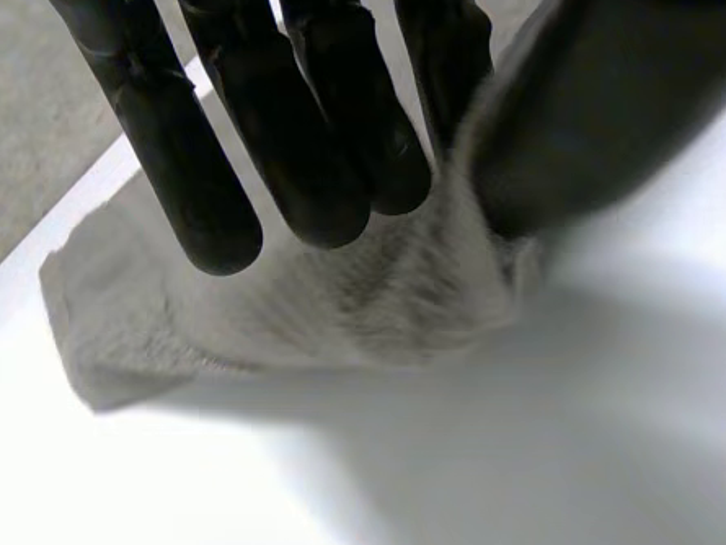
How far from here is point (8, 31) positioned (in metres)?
0.56

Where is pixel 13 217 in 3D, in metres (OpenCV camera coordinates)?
(-0.309, -0.049, 0.589)

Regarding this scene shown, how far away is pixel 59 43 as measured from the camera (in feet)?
1.91

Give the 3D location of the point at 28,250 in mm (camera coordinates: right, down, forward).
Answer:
(-288, -19, 572)

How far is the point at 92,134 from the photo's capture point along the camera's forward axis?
61.0 cm

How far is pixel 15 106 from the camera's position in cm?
57.3

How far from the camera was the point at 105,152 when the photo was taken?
617 millimetres

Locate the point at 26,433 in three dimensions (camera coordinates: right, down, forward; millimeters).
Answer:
(-187, 90, 372)

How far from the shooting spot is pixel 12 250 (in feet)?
1.94

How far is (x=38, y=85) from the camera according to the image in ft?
1.90

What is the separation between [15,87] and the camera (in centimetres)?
57.0

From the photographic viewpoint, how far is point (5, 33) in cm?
55.8
